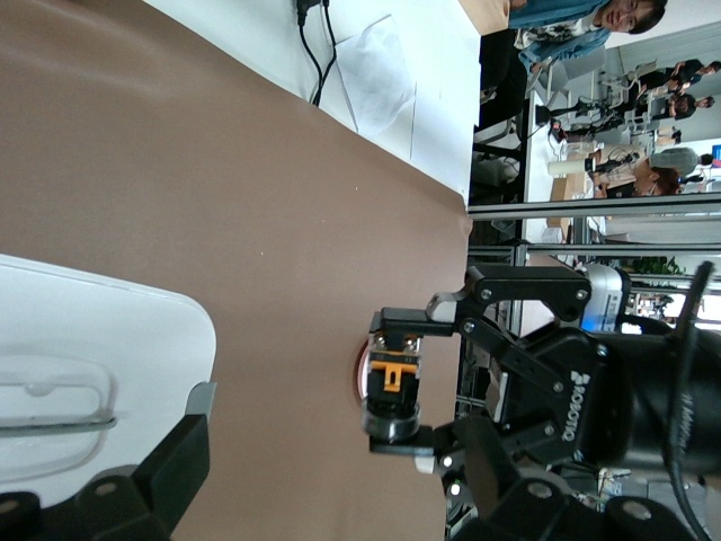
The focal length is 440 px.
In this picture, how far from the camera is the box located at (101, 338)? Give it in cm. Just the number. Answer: 38.2
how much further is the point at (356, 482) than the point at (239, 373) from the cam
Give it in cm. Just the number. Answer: 26.9
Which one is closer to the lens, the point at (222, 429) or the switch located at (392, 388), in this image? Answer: switch located at (392, 388)
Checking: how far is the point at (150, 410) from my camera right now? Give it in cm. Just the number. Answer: 41.9
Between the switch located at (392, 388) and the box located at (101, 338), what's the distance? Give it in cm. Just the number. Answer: 28.5
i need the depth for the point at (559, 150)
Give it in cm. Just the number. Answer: 229.4
